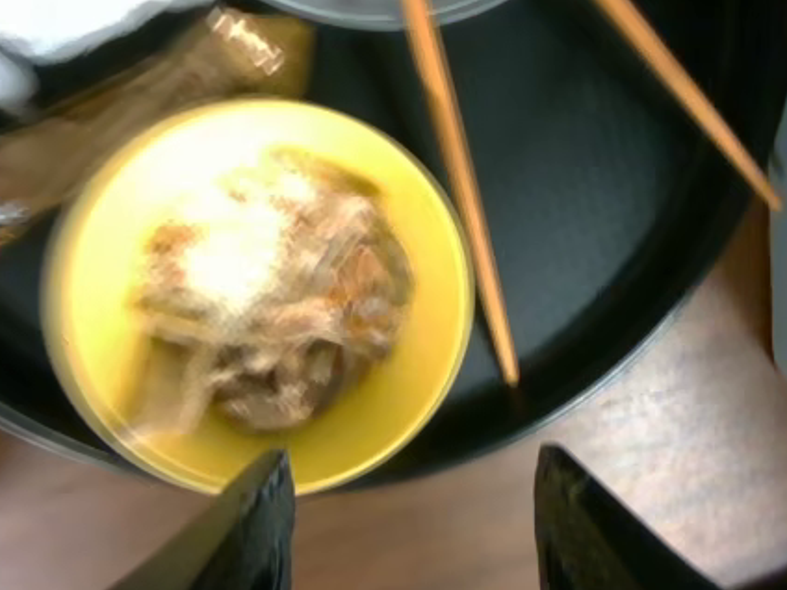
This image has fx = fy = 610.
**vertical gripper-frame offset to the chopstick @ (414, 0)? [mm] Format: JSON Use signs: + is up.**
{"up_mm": 63}

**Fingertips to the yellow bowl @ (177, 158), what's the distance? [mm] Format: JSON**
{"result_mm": 128}

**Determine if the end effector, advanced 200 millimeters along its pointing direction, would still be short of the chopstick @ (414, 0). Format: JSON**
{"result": false}

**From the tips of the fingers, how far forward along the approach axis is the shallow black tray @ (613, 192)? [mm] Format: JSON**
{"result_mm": 168}

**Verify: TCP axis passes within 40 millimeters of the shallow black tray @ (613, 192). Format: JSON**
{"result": false}

